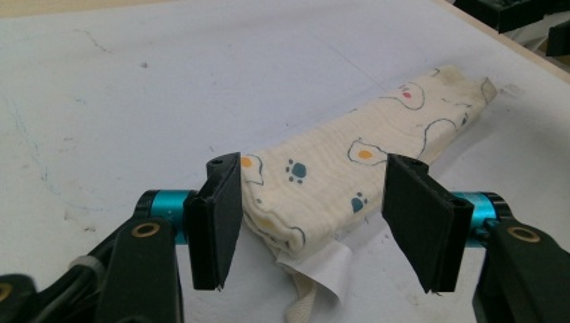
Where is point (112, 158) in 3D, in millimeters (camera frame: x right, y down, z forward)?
(-108, -2, 181)

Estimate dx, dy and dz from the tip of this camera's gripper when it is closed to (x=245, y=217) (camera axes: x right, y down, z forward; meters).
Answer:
(-0.032, 0.024, 0.054)

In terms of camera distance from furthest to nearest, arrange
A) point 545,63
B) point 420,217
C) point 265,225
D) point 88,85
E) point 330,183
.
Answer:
1. point 545,63
2. point 88,85
3. point 330,183
4. point 265,225
5. point 420,217

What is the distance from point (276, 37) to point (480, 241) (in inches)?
11.70

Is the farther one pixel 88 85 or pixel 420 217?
pixel 88 85

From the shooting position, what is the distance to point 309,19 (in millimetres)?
365

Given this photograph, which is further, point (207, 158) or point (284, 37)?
point (284, 37)

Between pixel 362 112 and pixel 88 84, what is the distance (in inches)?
8.29

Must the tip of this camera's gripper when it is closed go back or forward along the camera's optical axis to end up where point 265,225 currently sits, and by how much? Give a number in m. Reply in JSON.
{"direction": "forward", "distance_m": 0.040}

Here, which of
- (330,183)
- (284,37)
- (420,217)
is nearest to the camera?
(420,217)

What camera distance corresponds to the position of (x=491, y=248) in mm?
67

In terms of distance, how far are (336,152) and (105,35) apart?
0.730 ft

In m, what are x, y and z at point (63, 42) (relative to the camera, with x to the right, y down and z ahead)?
(-0.179, -0.096, 0.233)

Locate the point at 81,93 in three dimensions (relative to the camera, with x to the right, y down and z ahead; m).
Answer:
(-0.145, -0.049, 0.206)

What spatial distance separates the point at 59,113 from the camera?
0.192 m

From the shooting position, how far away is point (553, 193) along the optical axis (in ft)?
0.870

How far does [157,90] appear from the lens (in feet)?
0.741

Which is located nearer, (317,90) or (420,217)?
(420,217)

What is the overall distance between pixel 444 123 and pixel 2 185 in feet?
0.985

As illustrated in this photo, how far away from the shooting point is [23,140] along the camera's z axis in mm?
174

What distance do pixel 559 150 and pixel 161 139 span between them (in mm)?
399

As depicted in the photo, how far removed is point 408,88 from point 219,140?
19.0 centimetres

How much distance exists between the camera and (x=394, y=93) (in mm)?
269

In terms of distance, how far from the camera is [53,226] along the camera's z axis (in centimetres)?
14.9

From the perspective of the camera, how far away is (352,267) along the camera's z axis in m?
0.175

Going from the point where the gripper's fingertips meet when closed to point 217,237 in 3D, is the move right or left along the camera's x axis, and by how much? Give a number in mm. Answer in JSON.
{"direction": "left", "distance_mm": 27}

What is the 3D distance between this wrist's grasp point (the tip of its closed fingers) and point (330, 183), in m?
0.071
